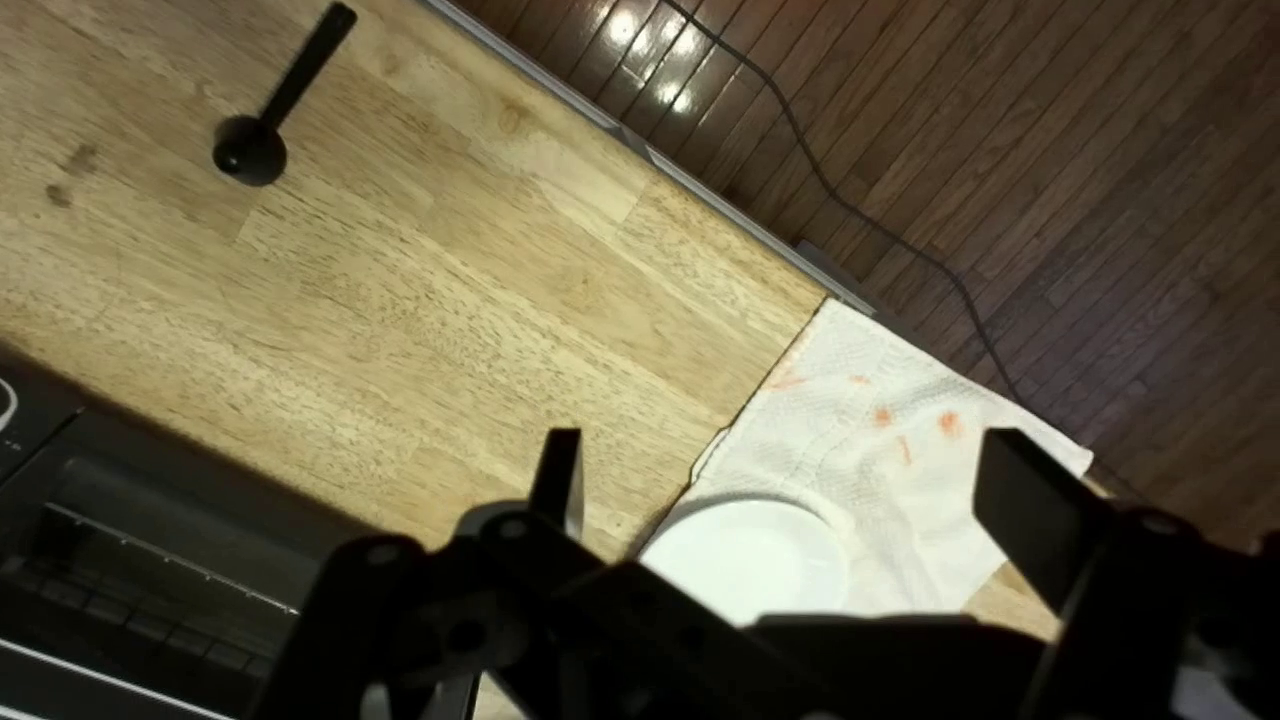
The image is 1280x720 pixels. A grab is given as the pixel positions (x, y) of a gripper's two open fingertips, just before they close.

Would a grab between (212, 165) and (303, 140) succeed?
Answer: Yes

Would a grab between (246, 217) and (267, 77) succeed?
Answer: Yes

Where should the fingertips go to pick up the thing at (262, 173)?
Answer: [[181, 142], [329, 159]]

